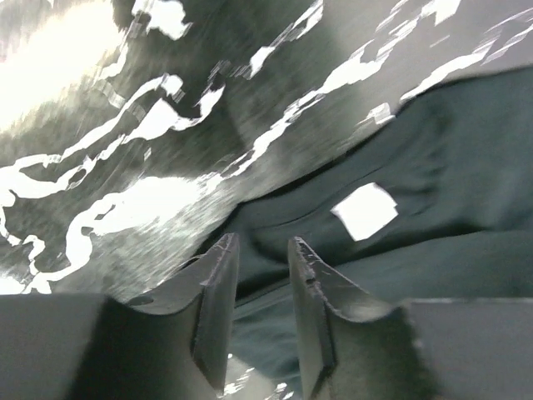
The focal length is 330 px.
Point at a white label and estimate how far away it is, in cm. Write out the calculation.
Location: (367, 210)
Edge pixels: (346, 227), (388, 193)
Size in the image = √((388 − 346)² + (227 − 193)²) = 54 px
Physical size ≈ 3.8 cm
Distance = focal length × physical size / size in the image = 330 × 3.8 / 54 = 23.2 cm
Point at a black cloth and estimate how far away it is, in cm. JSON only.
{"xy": [452, 158], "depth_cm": 23.3}
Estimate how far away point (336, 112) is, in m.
0.19
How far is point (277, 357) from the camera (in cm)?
27.2
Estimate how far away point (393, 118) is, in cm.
20.4
